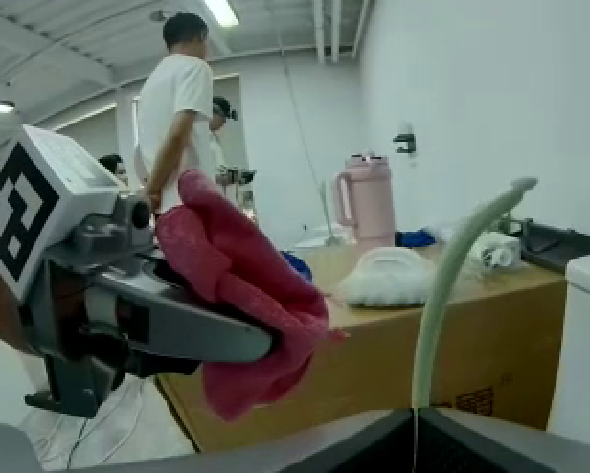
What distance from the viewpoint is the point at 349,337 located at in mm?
407

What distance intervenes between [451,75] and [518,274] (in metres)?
0.960

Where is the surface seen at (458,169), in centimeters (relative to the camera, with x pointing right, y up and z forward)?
(63.6, 29.2, 102.9)

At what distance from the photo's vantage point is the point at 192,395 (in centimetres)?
45.1

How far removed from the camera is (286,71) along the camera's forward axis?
3.840 m

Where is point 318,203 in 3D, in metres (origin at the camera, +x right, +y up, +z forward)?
(0.306, 0.436, 3.924)

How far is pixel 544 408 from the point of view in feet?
1.282

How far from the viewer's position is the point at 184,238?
17.3 cm

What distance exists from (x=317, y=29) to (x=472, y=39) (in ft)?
8.604

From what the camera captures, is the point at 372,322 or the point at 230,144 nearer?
the point at 372,322

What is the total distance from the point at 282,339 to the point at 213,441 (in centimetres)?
45.2

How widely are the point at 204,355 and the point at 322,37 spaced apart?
3.716 m

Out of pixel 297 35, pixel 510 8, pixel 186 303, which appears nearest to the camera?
pixel 186 303

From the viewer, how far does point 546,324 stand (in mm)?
366

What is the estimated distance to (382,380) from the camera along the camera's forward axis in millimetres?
412

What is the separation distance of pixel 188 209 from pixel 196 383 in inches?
14.71

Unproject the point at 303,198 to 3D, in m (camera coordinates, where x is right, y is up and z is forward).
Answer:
(0.105, 0.511, 3.970)

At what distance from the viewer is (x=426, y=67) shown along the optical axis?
126.4cm

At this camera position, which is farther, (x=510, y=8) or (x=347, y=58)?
(x=347, y=58)

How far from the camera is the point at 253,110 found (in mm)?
3994

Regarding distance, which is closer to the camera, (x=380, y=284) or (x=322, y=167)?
(x=380, y=284)

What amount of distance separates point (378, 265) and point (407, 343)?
0.439 feet

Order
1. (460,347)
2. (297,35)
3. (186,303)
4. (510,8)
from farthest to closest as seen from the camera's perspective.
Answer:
(297,35), (510,8), (460,347), (186,303)
